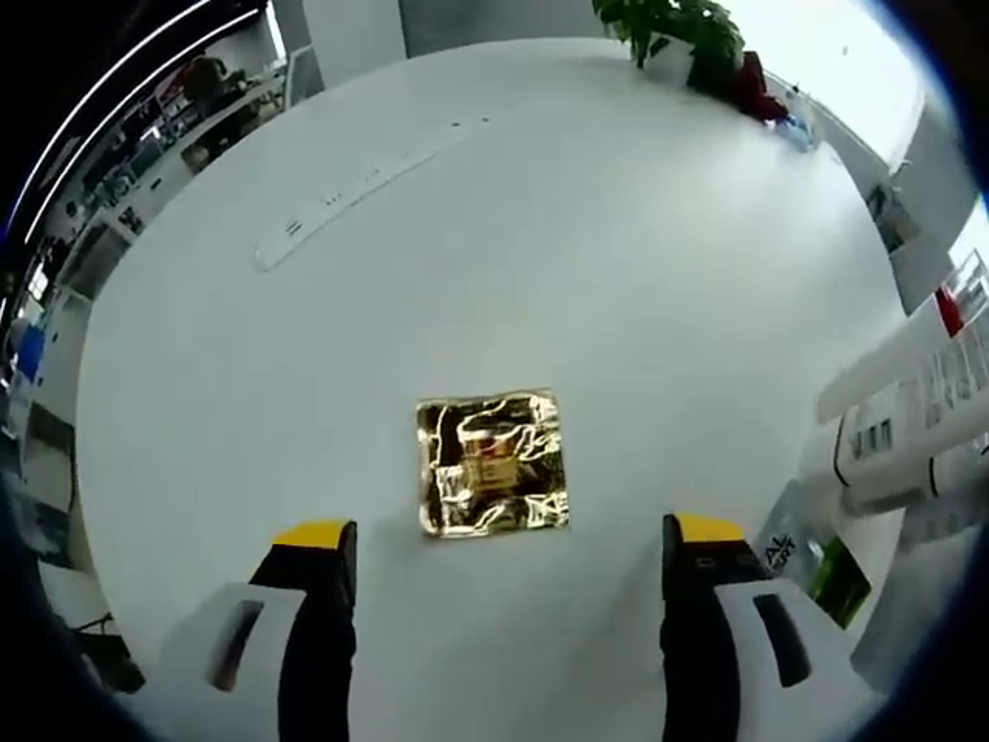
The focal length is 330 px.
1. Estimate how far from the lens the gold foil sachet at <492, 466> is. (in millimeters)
about 137 mm
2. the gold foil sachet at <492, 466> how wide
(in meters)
about 0.063 m
